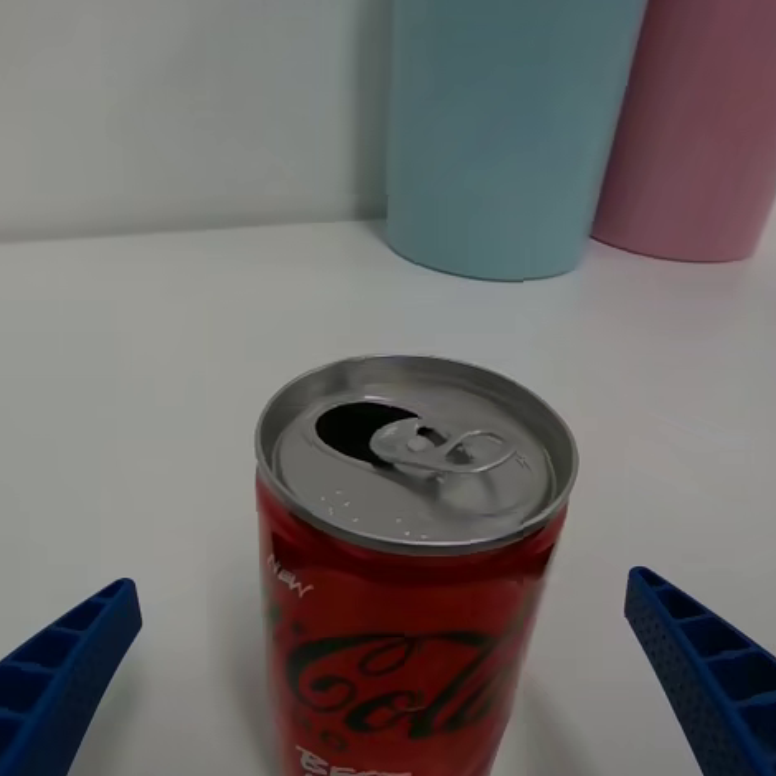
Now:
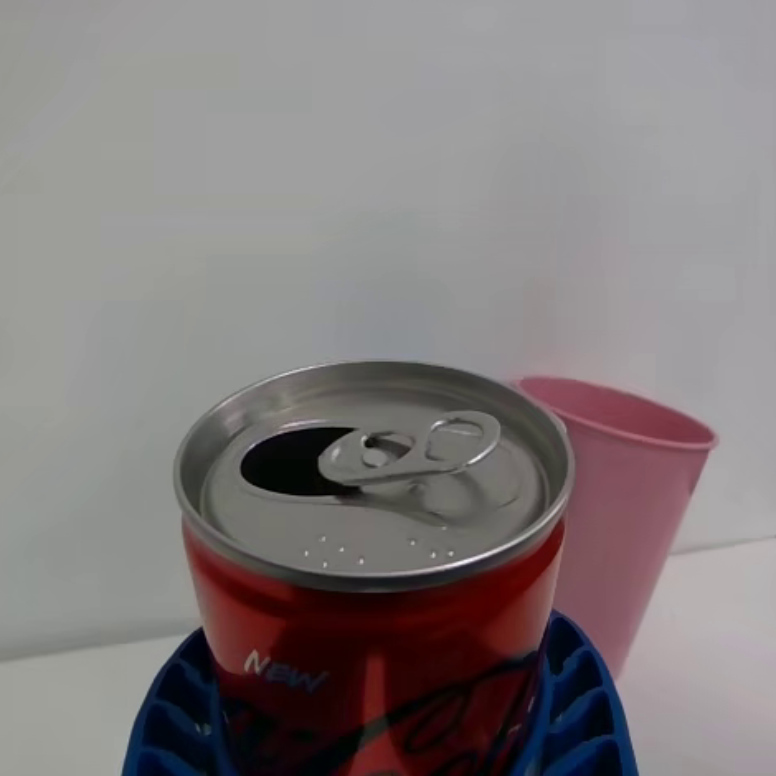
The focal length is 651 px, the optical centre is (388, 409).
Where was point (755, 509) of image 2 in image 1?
out of view
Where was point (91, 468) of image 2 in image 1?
[170, 28]
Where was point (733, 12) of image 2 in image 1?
out of view
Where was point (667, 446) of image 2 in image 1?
out of view
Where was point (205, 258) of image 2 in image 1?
out of view
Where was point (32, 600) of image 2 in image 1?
[142, 183]
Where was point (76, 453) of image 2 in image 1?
[153, 8]
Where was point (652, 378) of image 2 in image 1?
out of view
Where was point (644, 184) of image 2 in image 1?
out of view
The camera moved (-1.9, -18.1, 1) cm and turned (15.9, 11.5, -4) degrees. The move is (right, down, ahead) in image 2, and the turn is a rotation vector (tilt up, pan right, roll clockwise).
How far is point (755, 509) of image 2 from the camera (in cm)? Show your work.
Match in image 1: out of view, so can't triangulate
Estimated depth ≈ 84.3 cm
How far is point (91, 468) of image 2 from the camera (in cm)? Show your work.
Match in image 1: (170, 28)
Lens distortion: small
Corrected for the turn = (170, 28) rotated by (-15.9, -11.5, 4) degrees = (70, 204)
Disparity in y = 204 - 468 = -264 px
Pixels from centre = 204 - 409 = -205 px
Depth = (focal length · move down - pixels from centre · move ahead) / disparity = (651 · (-18.1) - (-205) · 1) / (-264) = (-11783.1 - (-205)) / (-264) = -11578.1 / (-264) = 43.9 cm
